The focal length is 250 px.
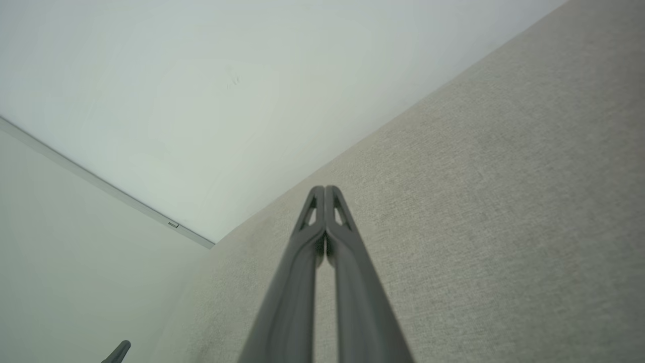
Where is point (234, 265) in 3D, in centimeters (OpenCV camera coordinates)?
(-17.9, 17.6, 50.0)

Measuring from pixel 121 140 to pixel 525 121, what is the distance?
99.7 centimetres

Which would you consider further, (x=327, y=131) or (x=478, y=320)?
(x=327, y=131)

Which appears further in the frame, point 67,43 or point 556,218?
point 67,43

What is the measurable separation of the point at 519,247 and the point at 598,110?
0.139 metres

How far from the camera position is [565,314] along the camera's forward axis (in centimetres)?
13.9

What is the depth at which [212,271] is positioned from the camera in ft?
1.887

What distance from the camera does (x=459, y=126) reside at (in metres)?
0.298

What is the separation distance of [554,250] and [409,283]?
0.348 ft

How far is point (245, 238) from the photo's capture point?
22.03 inches

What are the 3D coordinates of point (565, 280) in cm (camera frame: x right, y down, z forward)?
(15.2, 6.3, 14.8)

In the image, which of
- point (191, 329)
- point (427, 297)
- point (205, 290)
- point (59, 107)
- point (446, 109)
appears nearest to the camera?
point (427, 297)

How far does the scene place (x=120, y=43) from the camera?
0.586m

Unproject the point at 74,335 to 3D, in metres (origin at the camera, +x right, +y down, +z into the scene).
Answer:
(-0.725, 0.456, 0.670)

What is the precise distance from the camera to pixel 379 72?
559mm

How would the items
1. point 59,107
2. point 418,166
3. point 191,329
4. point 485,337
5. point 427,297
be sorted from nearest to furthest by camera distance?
1. point 485,337
2. point 427,297
3. point 418,166
4. point 191,329
5. point 59,107

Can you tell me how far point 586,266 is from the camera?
144 mm

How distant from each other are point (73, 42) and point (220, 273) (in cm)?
70.3

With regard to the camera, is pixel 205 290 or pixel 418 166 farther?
pixel 205 290

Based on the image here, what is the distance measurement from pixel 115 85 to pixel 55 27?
189 mm

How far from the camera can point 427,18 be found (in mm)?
486

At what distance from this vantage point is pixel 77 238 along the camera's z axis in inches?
29.85

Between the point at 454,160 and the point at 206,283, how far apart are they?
0.555m
